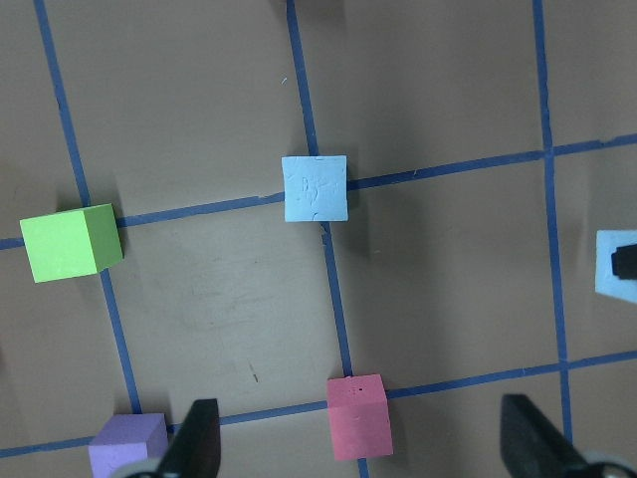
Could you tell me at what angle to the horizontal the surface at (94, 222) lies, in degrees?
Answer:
89°.
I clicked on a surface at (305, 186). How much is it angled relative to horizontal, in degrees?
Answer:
1°.
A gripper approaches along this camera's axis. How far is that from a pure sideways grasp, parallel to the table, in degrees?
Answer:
81°.
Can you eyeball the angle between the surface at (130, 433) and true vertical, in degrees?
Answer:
2°.
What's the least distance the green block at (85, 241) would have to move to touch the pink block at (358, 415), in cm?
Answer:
25.2 cm.
